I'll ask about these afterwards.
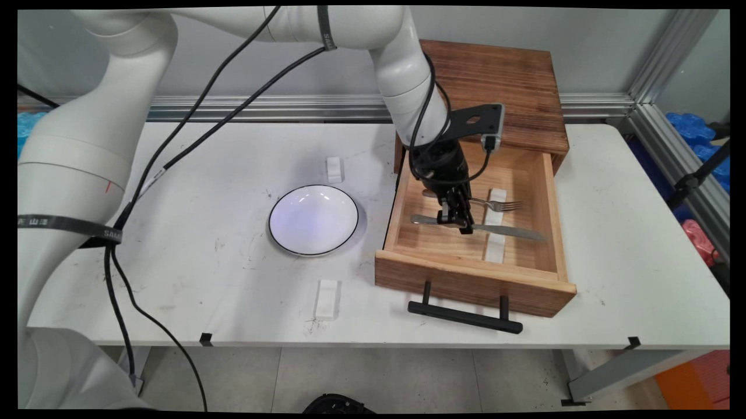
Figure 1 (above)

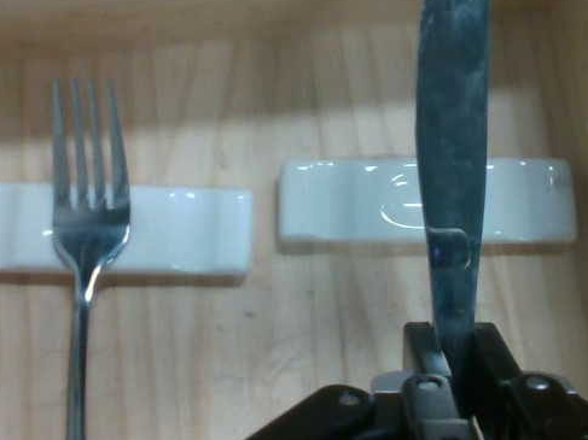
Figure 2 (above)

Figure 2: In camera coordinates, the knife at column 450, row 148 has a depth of 16.6 cm.
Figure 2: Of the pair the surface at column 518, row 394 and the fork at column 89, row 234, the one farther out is the fork at column 89, row 234.
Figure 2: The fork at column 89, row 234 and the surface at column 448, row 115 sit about 16.7 cm from each other.
